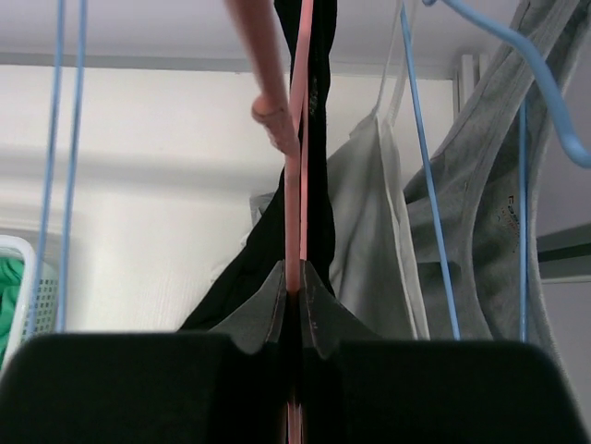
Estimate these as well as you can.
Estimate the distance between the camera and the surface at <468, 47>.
About 51.6 cm.
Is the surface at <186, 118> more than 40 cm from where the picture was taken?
Yes.
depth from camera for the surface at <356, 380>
Roughly 3.1 cm.
